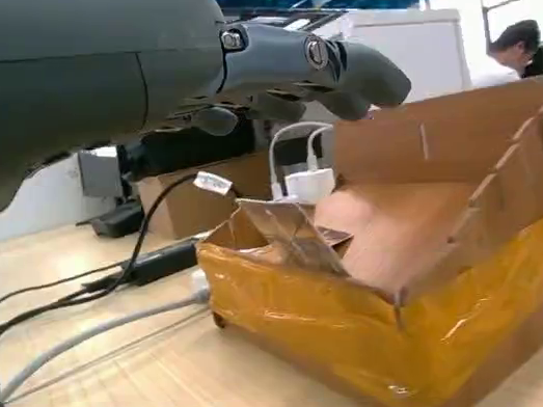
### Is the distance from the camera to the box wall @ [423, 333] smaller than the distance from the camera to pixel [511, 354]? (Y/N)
Y.

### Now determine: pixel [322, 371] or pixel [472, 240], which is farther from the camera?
Pixel [322, 371].

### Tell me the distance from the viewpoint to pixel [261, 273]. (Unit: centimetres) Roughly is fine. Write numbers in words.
Twenty-five centimetres.

